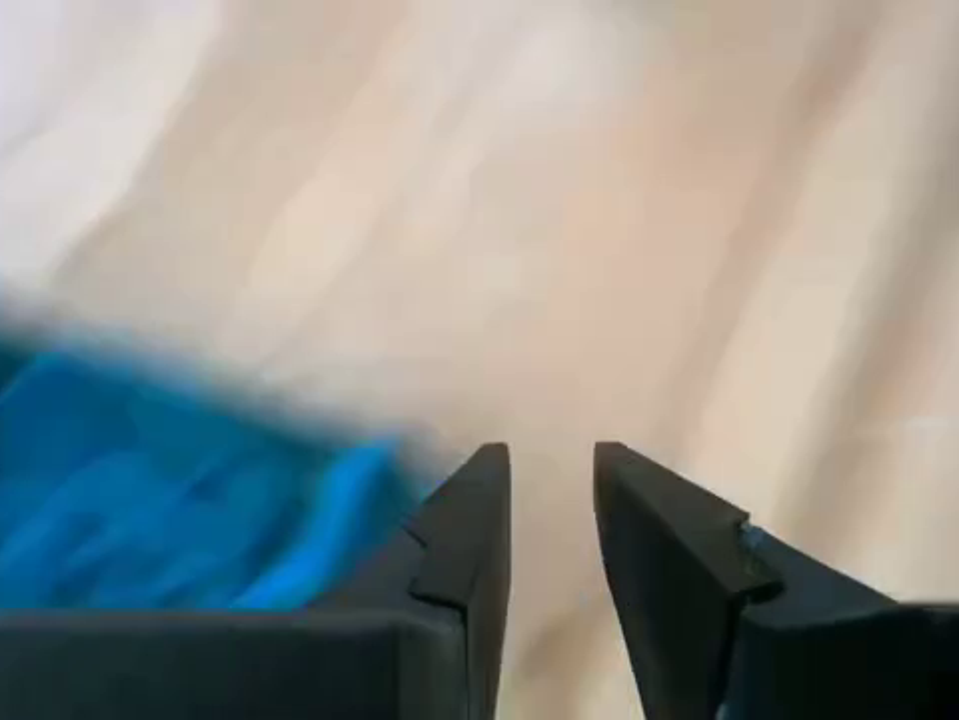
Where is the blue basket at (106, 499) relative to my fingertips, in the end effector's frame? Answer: Move 11.9 centimeters to the left, 4.3 centimeters down and 6.2 centimeters forward.
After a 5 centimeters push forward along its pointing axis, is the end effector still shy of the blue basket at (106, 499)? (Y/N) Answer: Y
